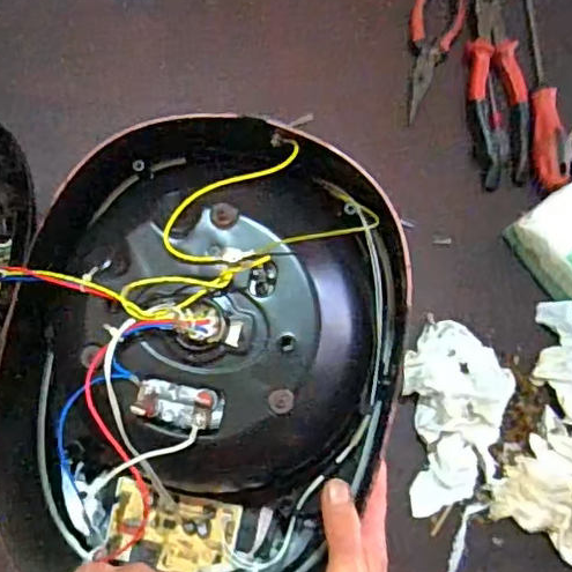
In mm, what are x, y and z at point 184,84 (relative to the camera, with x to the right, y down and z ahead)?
(-105, -204, 668)

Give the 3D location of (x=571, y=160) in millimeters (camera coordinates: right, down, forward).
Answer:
(262, -115, 635)

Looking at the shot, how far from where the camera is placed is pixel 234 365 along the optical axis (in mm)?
390

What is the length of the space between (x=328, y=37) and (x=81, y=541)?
0.529 meters

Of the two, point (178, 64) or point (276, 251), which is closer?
point (276, 251)

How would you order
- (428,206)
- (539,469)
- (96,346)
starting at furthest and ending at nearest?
(428,206)
(539,469)
(96,346)

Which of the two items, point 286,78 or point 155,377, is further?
point 286,78

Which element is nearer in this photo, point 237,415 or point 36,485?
point 237,415

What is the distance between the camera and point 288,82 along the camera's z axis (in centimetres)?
66.1

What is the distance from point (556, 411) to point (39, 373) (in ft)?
1.449

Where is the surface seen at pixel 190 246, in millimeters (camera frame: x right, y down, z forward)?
(-60, -24, 403)

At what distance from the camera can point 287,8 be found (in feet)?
2.234

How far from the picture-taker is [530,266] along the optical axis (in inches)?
24.31

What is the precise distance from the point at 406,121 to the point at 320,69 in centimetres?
10.0

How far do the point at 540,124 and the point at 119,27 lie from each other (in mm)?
426

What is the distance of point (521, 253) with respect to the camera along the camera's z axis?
61.8 cm

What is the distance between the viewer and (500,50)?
0.668 meters

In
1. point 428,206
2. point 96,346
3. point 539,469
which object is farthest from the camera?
point 428,206

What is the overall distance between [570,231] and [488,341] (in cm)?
11.5

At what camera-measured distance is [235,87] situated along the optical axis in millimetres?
658

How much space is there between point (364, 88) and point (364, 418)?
349 millimetres

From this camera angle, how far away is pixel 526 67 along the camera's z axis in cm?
66.5

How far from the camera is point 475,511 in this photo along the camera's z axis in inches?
22.30
